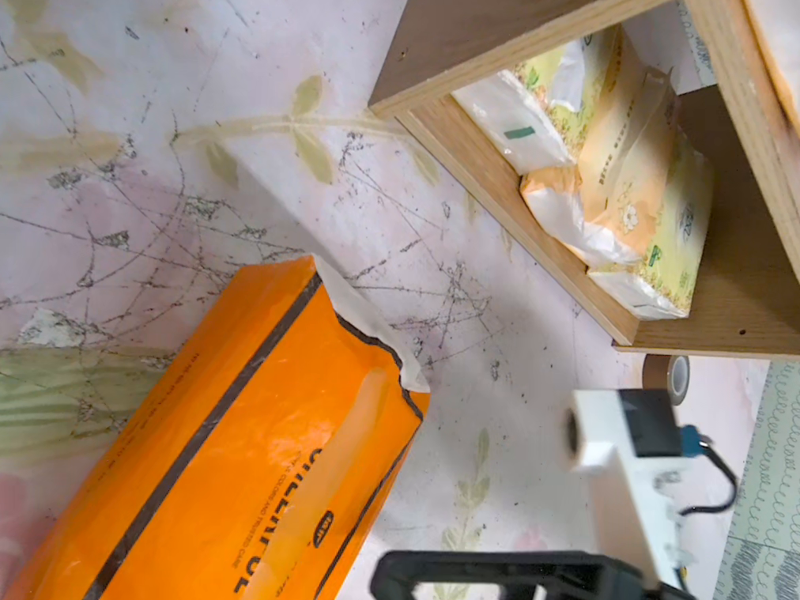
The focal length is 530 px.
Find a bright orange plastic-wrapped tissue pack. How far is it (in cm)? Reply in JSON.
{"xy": [202, 544], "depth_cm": 17.1}
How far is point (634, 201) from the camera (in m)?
0.363
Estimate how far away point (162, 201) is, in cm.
22.6
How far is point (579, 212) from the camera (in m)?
0.332
